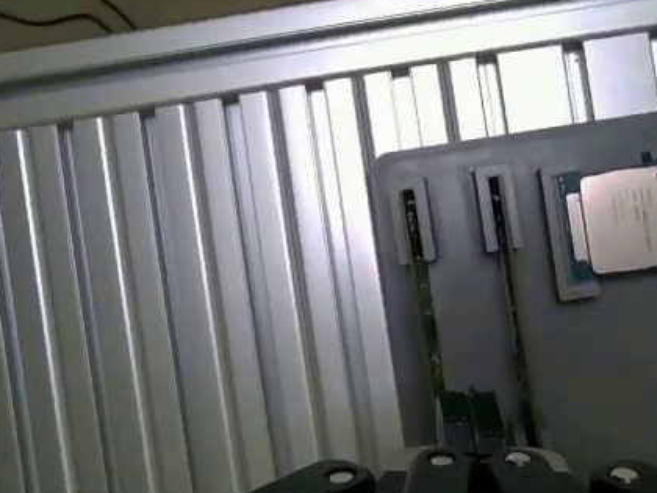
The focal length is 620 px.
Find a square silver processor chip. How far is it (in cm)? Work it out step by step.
Pixel: (628, 204)
Opposite edges: (622, 171), (638, 270)
Span in the image = sqrt((638 - 622)^2 + (270 - 171)^2) = 100 px
True span ≈ 4.2 cm
Distance = focal length * true span / span in the image = 620 * 4.2 / 100 = 26.0 cm
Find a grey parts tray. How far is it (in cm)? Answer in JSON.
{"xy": [642, 363], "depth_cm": 26.9}
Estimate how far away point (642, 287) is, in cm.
26.9
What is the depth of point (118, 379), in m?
0.286
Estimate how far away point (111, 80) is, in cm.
29.0
